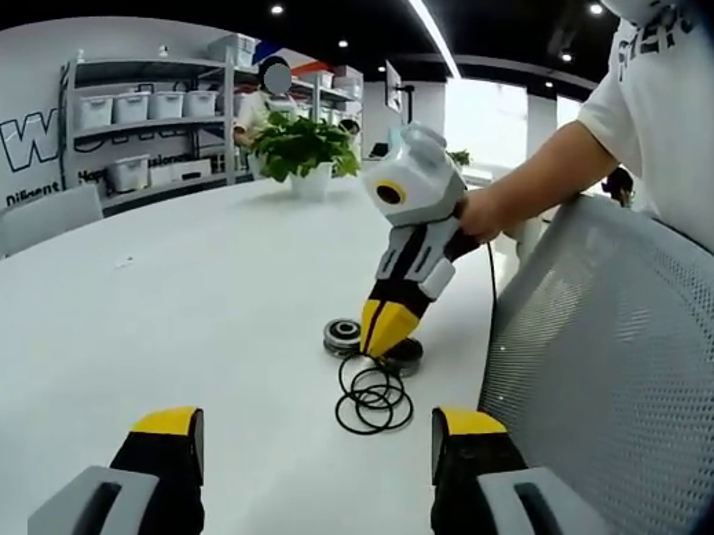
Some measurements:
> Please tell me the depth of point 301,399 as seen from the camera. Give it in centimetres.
~20.8 cm
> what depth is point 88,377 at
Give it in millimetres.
~174 mm
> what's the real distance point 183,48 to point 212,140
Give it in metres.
~1.192 m
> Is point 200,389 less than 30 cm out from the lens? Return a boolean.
True
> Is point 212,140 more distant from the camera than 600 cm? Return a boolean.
False
